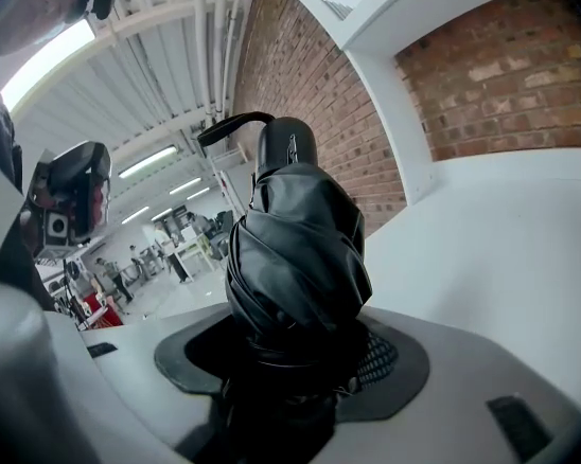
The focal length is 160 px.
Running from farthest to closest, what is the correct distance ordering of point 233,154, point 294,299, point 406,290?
1. point 233,154
2. point 406,290
3. point 294,299

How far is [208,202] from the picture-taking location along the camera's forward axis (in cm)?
349.1

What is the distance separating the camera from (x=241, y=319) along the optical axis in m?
0.08

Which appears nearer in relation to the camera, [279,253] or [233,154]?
[279,253]

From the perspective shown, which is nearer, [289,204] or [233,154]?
[289,204]

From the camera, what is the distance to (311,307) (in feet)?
0.23

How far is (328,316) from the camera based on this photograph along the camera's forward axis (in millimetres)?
73

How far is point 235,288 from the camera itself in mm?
79

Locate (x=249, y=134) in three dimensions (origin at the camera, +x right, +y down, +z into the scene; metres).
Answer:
(-0.612, -1.468, 2.116)

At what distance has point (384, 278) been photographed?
249mm

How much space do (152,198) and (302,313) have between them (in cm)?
453.9

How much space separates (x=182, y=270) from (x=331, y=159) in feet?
10.40

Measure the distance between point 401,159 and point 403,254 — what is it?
11.53 inches

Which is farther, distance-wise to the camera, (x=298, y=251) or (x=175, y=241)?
(x=175, y=241)

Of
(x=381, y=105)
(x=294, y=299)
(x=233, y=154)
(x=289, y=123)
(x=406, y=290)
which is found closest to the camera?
(x=294, y=299)

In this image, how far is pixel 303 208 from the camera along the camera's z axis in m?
0.08

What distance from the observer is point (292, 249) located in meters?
0.07

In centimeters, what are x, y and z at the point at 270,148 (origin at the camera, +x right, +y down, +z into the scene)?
(-1.4, -5.8, 10.2)

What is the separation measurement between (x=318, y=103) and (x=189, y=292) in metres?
2.96

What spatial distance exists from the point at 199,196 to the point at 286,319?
13.307 feet

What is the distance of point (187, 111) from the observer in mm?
2029

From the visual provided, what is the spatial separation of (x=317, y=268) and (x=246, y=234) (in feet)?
0.13

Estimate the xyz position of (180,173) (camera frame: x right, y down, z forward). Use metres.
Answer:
(-2.620, -1.382, 3.225)
